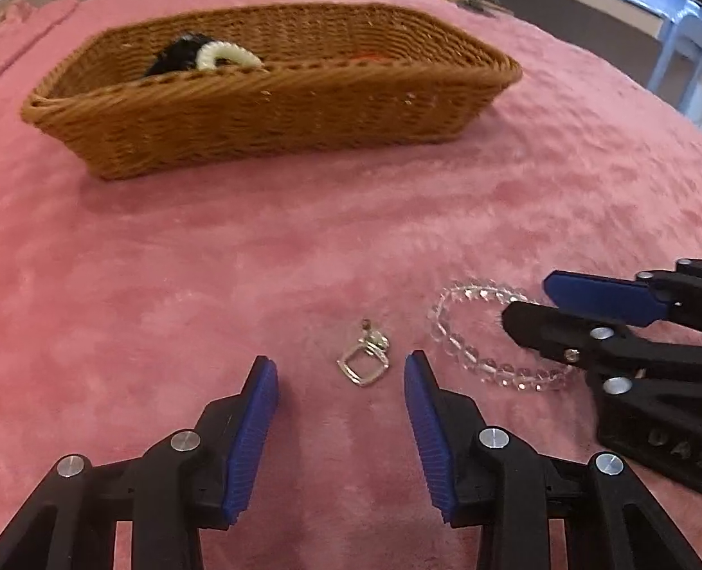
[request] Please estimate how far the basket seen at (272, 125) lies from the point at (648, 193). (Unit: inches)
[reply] 11.0 in
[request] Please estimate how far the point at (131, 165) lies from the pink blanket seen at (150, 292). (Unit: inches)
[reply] 3.5 in
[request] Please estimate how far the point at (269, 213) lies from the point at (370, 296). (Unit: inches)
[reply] 2.5 in
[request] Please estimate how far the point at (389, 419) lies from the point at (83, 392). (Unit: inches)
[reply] 4.2 in
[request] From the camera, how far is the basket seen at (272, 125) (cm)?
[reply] 19.3 cm
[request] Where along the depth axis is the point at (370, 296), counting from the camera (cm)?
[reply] 15.3 cm
